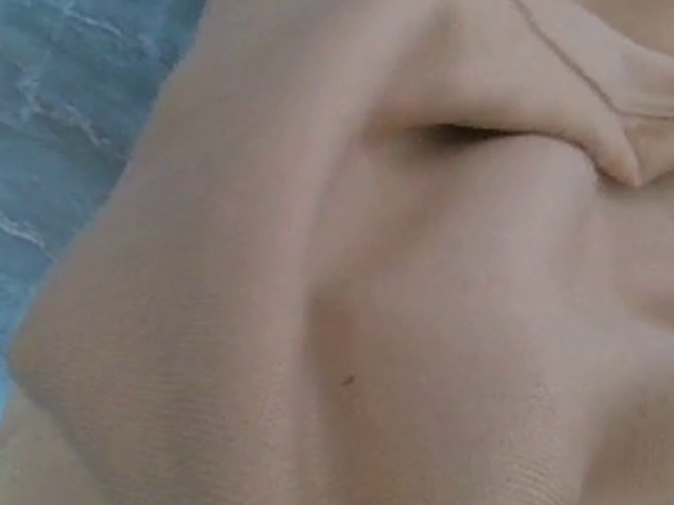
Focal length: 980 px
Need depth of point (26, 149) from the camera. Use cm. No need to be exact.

21 cm

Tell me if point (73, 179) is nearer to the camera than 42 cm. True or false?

true

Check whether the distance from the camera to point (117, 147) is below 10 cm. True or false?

false

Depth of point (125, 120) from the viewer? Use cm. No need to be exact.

22 cm

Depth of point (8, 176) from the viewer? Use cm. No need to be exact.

21 cm

